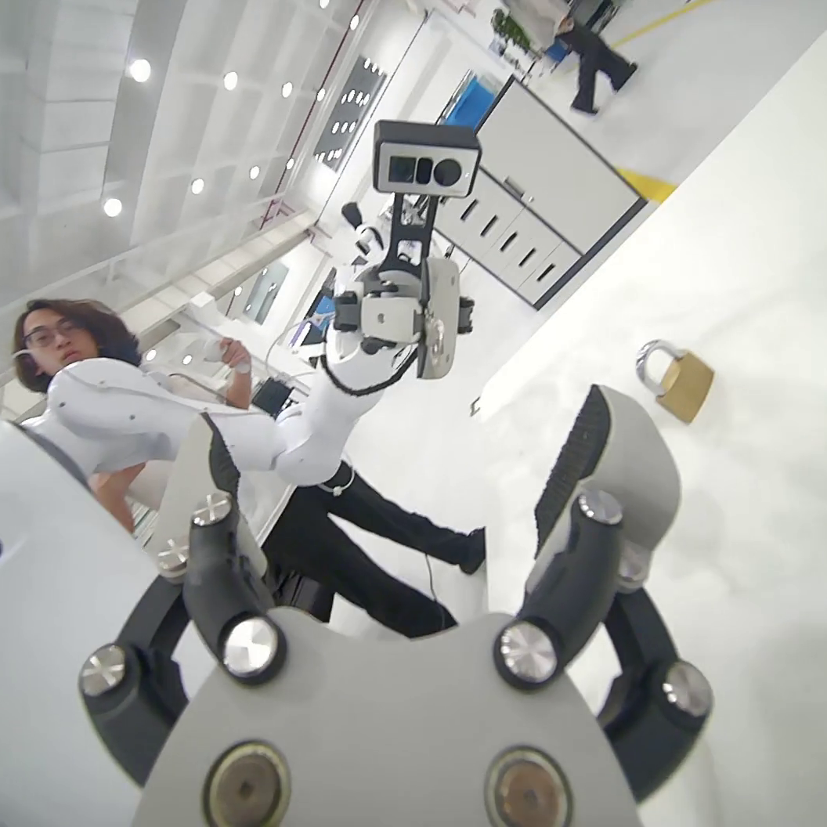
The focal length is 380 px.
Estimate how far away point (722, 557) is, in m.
0.20
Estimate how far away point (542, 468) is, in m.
0.39
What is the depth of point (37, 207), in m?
3.01
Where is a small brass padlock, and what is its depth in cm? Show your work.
Location: (683, 377)
Edges: (655, 399), (692, 352)
Apparent span = sqrt((692 - 655)^2 + (399 - 352)^2) = 60 px
Actual span ≈ 4.5 cm
Distance from the camera = focal length * actual span / apparent span = 380 * 4.5 / 60 = 28.5 cm
